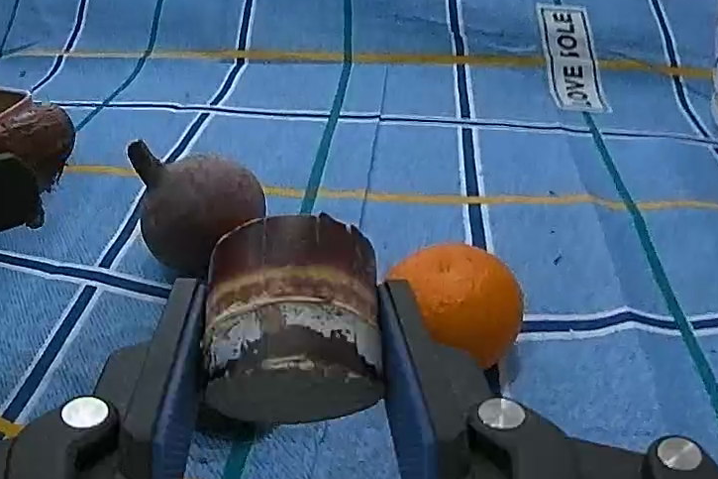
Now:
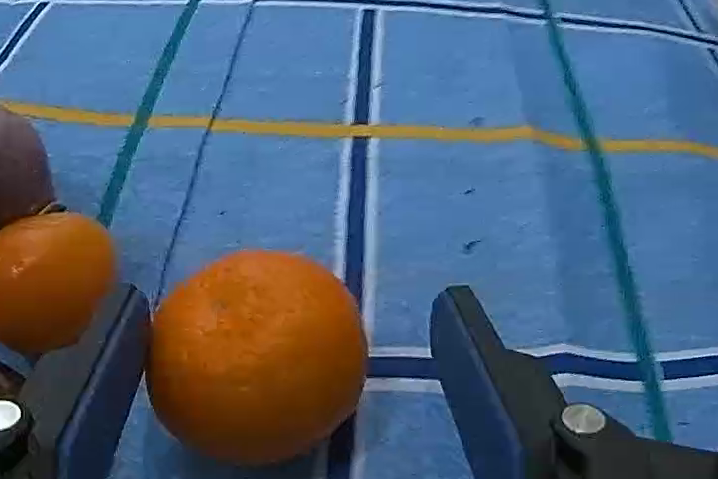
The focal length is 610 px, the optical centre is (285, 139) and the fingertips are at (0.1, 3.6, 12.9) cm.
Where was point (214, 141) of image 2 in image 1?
[371, 204]
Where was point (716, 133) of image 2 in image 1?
out of view
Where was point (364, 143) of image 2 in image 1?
[477, 206]
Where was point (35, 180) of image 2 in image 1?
[261, 209]
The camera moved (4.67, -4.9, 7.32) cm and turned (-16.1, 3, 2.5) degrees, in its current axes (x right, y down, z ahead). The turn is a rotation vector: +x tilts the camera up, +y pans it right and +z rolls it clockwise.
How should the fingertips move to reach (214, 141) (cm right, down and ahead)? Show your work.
Match in image 1: (371, 204)
Lens distortion: small
Corrected for the turn = (371, 204) rotated by (16.1, -3, -2.5) degrees = (338, 28)
Disparity in x = 338 − 214 = 124 px
Pixels from centre = 338 − 285 = 53 px
Depth = (focal length × move right − pixels from centre × move ahead) ÷ disparity = (610 × 4.67 − 53 × 7.32) ÷ 124 = (2848.7 − 387.96) ÷ 124 = 2460.74 ÷ 124 = 19.8 cm
Right of the camera = (x − centre x) × depth ÷ focal length = (214 − 285) × 19.8 ÷ 610 = -2.3 cm
Down from the camera = (y − centre y) × depth ÷ focal length = (141 − 139) × 19.8 ÷ 610 = 0.1 cm
From the fingertips = (right, down, depth) − fingertips = (-2.3, 0.1, 19.8) − (0.1, 3.6, 12.9) = (-2.4, -3.5, 6.9) cm
Is that point where the fingertips would close? no
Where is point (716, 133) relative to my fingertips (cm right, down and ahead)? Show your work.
Match in image 1: out of view, so can't triangulate
Depth ≈ 18.1 cm
Right of the camera ≈ 15.6 cm
Down from the camera ≈ -0.2 cm
From the fingertips = (right, down, depth) − fingertips = (15.6, -0.2, 18.1) − (0.1, 3.6, 12.9) = (15.5, -3.8, 5.2) cm
Is that point where the fingertips would close? no
